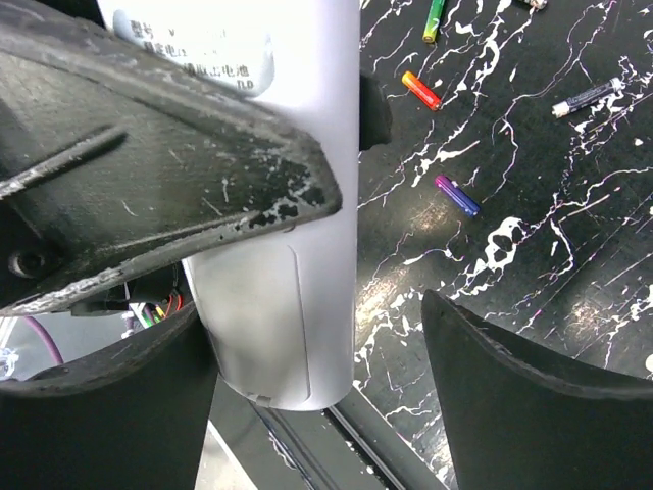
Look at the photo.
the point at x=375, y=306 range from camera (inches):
14.2
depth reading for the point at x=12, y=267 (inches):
3.3
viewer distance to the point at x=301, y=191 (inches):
2.3
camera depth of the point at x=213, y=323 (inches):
3.9
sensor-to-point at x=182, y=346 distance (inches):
4.0
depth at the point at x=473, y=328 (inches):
4.0
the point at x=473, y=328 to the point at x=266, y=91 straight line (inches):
3.0
